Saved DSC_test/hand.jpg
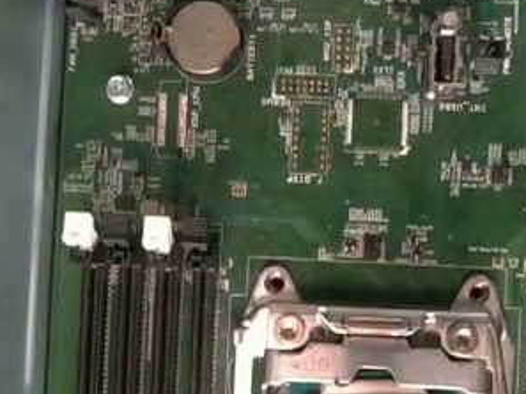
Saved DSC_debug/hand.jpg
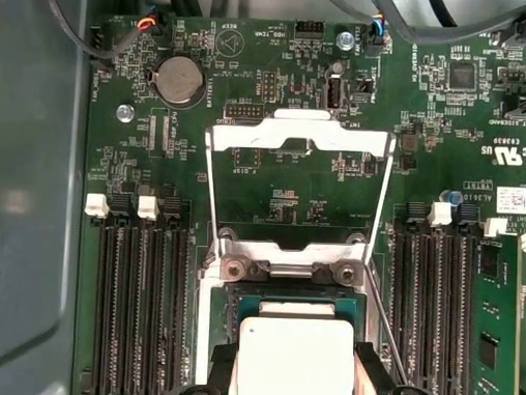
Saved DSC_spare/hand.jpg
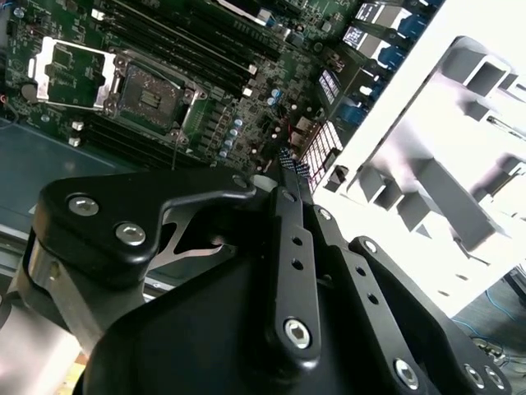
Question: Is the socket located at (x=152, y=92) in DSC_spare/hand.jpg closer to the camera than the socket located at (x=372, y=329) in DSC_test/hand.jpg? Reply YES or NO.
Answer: NO

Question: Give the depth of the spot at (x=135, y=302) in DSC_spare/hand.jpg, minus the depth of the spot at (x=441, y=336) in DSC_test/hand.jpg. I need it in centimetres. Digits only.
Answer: -11.1

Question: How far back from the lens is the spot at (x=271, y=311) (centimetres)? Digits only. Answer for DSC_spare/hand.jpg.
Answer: 6.5

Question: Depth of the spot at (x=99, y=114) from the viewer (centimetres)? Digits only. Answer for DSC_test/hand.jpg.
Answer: 20.3

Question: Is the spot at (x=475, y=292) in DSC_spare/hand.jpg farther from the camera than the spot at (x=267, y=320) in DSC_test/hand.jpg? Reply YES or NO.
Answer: YES

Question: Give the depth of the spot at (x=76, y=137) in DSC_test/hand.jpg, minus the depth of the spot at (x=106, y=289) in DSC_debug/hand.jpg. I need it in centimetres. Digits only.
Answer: 3.0

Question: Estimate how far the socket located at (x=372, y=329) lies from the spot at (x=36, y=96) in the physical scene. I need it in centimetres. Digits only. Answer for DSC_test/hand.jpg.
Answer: 10.9

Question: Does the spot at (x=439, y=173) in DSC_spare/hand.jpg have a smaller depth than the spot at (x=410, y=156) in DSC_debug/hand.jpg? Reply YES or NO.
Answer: NO

